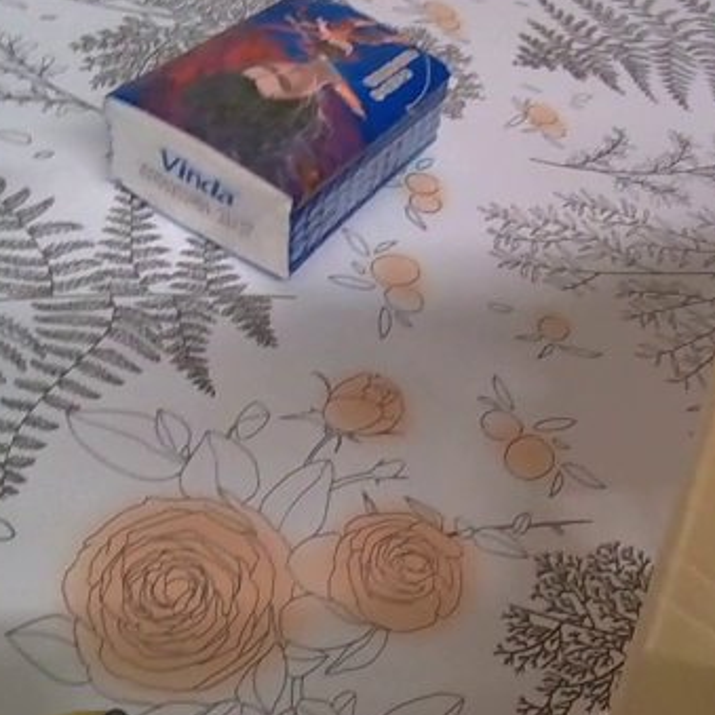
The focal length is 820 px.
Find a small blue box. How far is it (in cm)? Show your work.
Pixel: (258, 138)
Endpoints: (205, 42), (358, 205)
Size in the image = sqrt((358 - 205)**2 + (205 - 42)**2) = 224 px
True size ~ 5.3 cm
Distance = focal length * true size / size in the image = 820 * 5.3 / 224 = 19.4 cm
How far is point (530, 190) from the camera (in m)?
0.243
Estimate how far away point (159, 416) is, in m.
0.169
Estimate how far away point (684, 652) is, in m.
0.105
